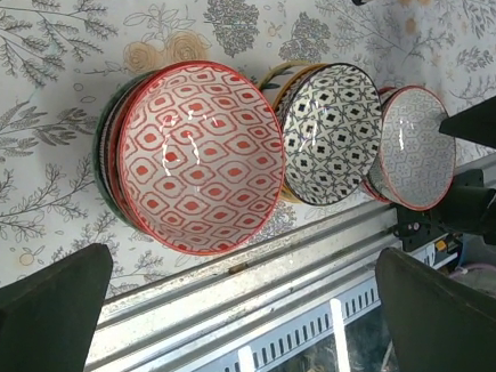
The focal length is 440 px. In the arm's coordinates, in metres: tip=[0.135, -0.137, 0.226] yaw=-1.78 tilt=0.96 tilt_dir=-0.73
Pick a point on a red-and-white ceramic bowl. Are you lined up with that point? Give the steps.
Red-and-white ceramic bowl: pixel (200, 153)
Spot straight below the gripper: (104, 190)
Error right in the image ≈ 0.078 m
Error up in the image ≈ 0.020 m
Image right, in the arm's axes = (cos(yaw), sin(yaw)) = (cos(-1.78), sin(-1.78)) = (-0.208, -0.978)
Image up, in the arm's axes = (-sin(yaw), cos(yaw)) = (0.978, -0.208)
Move = error right × image right + error up × image up = 0.078 × (-0.208, -0.978) + 0.020 × (0.978, -0.208) = (0.003, -0.080) m
Goal = tip + move = (0.135, -0.137) + (0.003, -0.080) = (0.138, -0.217) m
Length of the move = √(0.003² + (-0.080)²) = 0.080 m
Lined up (within 0.02 m)? 0.080 ≥ 0.02, so no
